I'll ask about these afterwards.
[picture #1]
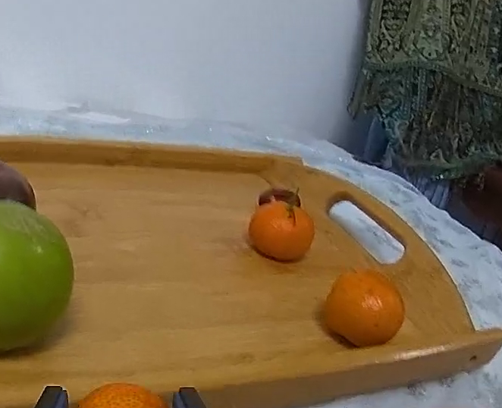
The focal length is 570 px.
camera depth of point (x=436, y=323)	321 mm.
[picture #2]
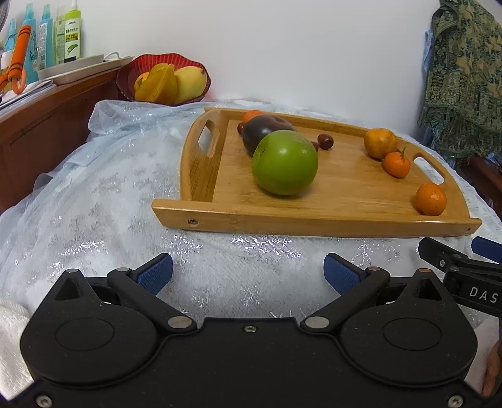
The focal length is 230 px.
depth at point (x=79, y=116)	325 mm.
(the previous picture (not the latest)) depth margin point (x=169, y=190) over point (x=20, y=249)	213 mm.
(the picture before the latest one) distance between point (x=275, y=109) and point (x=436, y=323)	569 mm.
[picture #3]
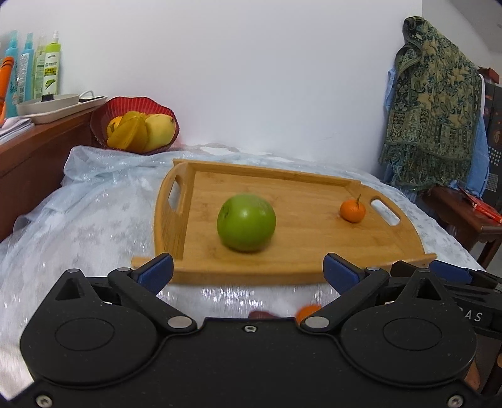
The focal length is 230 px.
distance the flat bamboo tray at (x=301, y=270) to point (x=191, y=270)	99 mm.
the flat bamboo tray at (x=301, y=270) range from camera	207 mm.
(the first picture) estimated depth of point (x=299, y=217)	345 mm.
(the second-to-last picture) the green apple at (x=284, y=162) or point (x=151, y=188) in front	The green apple at (x=284, y=162).
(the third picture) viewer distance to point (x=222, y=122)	663 mm.
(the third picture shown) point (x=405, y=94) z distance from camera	643 mm.
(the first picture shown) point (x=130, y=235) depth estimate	328 mm.
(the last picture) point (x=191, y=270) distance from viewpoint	187 mm.
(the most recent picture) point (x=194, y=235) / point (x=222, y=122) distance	488 mm.
